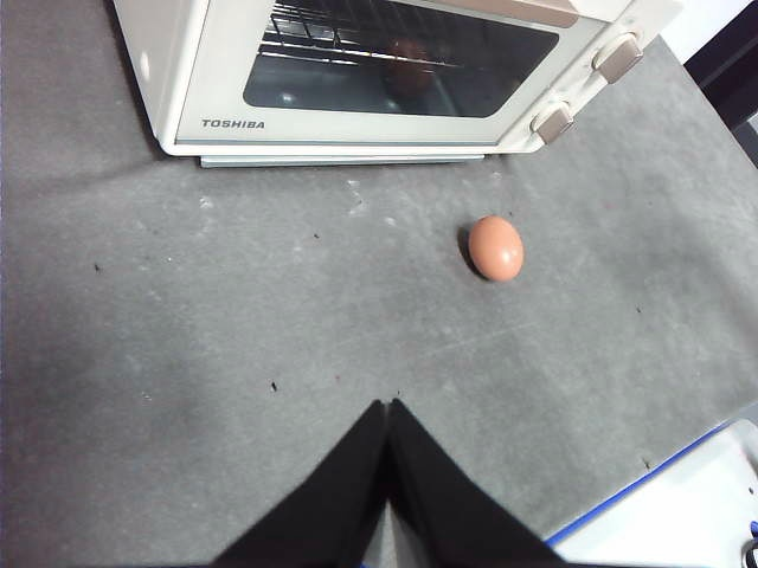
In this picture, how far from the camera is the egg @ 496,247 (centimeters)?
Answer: 45.1
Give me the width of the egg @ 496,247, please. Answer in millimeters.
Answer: 45
